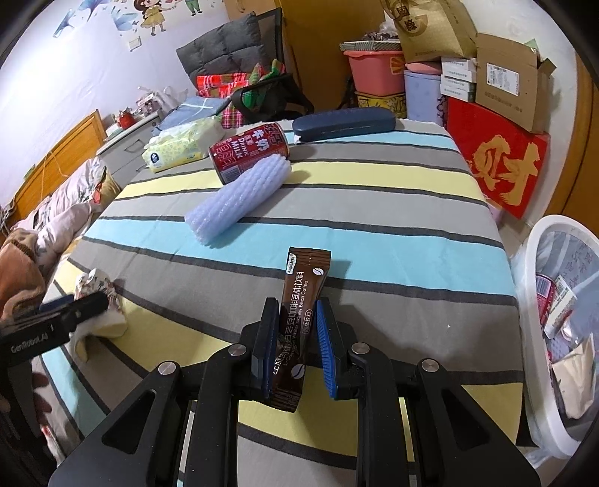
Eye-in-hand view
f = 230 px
What is the depth separation between the point at 218,326 and the point at 198,211, the farther of the two? Answer in cm. Reply in plain English.
Around 4 cm deeper.
What is the depth separation between the point at 428,344 and the point at 292,182, the farther of the two? Answer in cm. Reply in plain English.
Around 12 cm deeper.
What is the depth separation between the point at 471,358 and the point at 189,199, the farther of the two? Answer in cm. Reply in plain English.
Around 17 cm deeper.
How far is the point at 192,326 from me, looking through this camera? Answer in cm. Reply in plain English.
The camera is 14 cm from the point at 192,326.
